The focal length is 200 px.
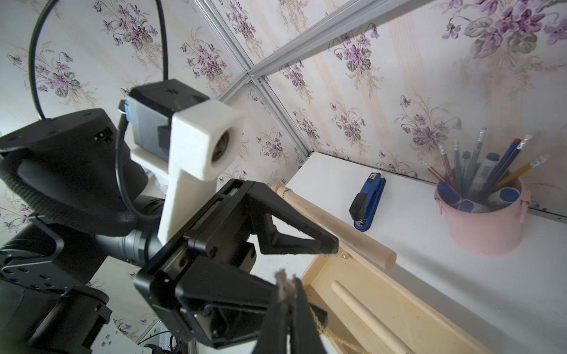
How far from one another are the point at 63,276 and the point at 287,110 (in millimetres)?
735

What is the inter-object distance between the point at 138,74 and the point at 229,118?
2.319ft

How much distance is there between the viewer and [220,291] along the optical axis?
10.5cm

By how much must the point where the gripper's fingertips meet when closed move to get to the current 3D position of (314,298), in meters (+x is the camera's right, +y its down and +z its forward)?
(0.066, 0.212, 0.359)

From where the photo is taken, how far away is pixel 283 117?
0.824 metres

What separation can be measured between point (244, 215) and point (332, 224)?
12.5 cm

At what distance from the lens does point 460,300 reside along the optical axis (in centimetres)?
31.5

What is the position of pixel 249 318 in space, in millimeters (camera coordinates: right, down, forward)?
(-24, 89, 133)

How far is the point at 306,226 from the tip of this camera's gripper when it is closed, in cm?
6.2

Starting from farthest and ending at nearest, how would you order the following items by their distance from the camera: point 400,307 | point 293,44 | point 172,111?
point 293,44
point 400,307
point 172,111

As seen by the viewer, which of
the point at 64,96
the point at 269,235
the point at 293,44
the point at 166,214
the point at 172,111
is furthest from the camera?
the point at 64,96

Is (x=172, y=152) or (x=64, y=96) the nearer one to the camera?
(x=172, y=152)

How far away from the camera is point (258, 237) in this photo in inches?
7.08

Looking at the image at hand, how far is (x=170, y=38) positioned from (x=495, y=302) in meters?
0.939

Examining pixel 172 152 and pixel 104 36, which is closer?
pixel 172 152

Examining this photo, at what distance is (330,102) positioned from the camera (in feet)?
1.883

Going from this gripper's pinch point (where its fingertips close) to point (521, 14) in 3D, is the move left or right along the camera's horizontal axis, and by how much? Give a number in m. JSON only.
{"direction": "right", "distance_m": 0.260}

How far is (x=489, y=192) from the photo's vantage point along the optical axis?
1.003ft

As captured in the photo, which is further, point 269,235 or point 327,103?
point 327,103

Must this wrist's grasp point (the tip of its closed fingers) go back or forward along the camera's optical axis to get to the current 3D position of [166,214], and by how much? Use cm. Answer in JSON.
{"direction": "forward", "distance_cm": 2.1}

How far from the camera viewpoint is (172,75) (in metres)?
0.645

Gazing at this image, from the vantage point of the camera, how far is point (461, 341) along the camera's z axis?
0.286 m

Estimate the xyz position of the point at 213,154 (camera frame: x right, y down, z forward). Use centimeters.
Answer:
(-3.6, -1.0, 10.1)

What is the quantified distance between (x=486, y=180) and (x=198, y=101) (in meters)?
0.410

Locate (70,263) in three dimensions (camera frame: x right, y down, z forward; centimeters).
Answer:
(-17.3, 6.6, 16.0)

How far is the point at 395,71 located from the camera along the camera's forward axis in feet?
1.216

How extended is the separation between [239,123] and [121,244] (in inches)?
5.75
